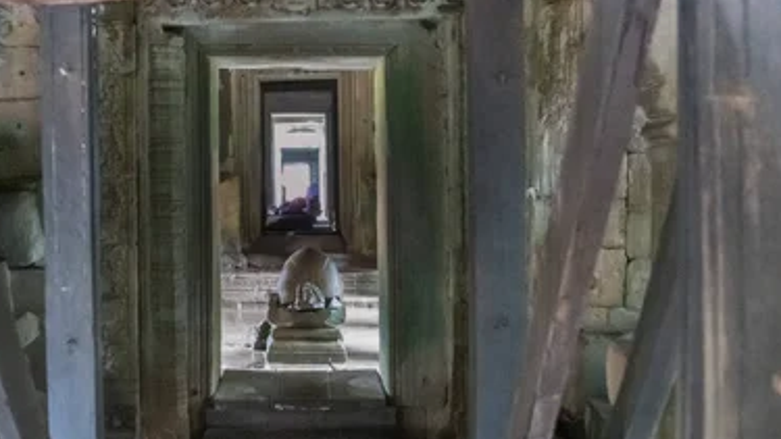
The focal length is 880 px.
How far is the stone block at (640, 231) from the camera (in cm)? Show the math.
Opposite edges: (635, 211), (635, 258)
Actual span ≈ 18.6 cm
Span in pixels = 258 − 211 = 47 px
Distance = focal length × actual span ÷ span in pixels = 880 × 18.6 ÷ 47 = 348.3 cm
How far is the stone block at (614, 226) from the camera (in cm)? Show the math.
Opposite edges: (616, 198), (614, 249)
Actual span ≈ 20.3 cm
Span in pixels = √((616 − 614)² + (249 − 198)²) = 51 px
Distance = focal length × actual span ÷ span in pixels = 880 × 20.3 ÷ 51 = 350.3 cm
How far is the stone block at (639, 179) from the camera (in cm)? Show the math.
Opposite edges: (637, 153), (640, 212)
Actual span ≈ 23.5 cm
Span in pixels = √((640 − 637)² + (212 − 153)²) = 59 px
Distance = focal length × actual span ÷ span in pixels = 880 × 23.5 ÷ 59 = 350.5 cm
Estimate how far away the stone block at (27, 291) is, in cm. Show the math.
Opposite edges: (18, 267), (19, 316)
Actual span ≈ 16.5 cm
Span in pixels = √((19 − 18)² + (316 − 267)²) = 49 px
Distance = focal length × actual span ÷ span in pixels = 880 × 16.5 ÷ 49 = 296.3 cm
